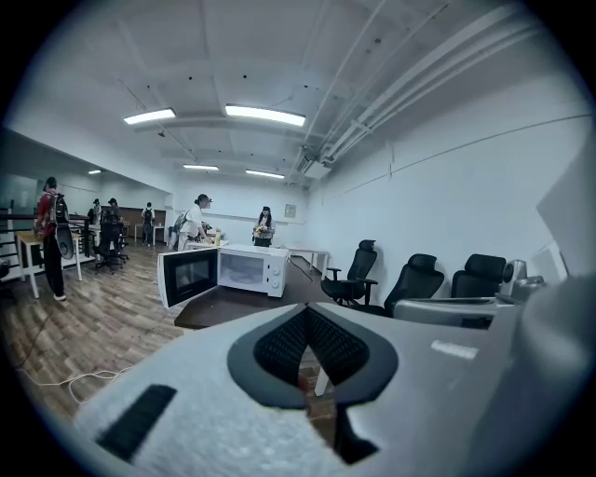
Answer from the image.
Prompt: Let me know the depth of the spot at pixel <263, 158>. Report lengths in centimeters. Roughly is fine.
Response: About 408cm.

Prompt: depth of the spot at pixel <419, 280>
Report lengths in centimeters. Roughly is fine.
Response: Its depth is about 113cm.

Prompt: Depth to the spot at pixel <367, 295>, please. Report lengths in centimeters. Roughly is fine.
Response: Close to 136cm.

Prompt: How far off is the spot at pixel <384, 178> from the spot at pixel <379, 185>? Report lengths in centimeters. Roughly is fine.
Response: Roughly 14cm.

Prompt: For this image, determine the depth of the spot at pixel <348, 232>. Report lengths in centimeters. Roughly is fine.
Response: The depth is 271cm.

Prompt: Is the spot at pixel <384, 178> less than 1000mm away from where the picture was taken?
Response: no

